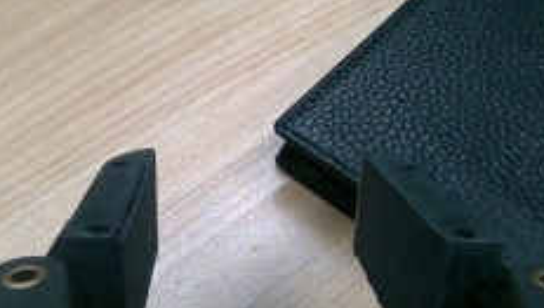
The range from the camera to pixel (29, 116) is 0.163 m.
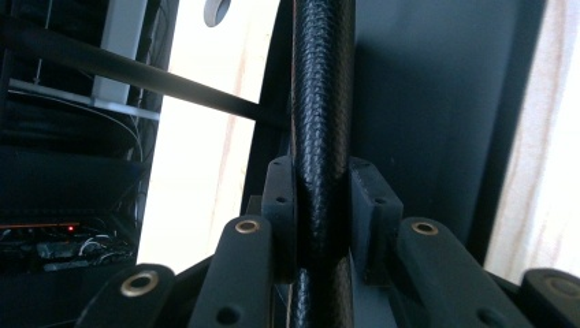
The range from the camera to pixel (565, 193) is 0.134 m.
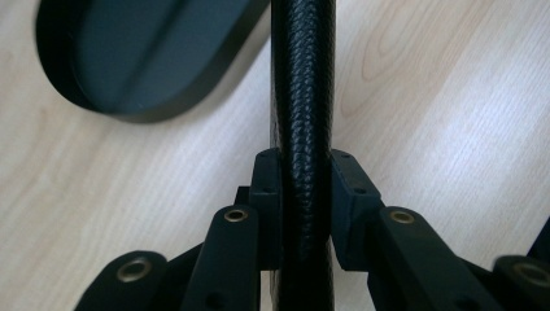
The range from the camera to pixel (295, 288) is 0.089 m.
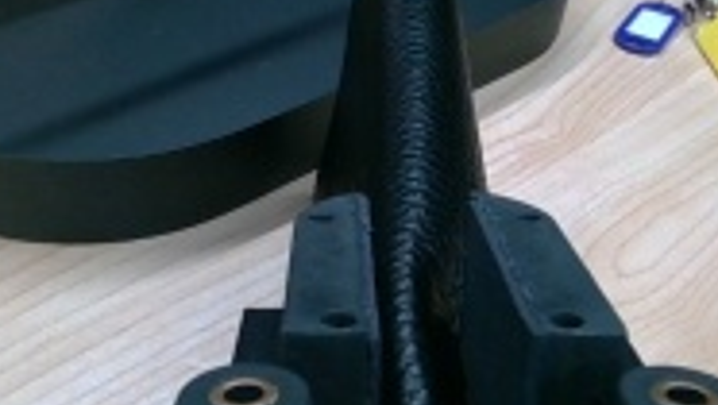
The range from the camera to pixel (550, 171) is 0.288 m.
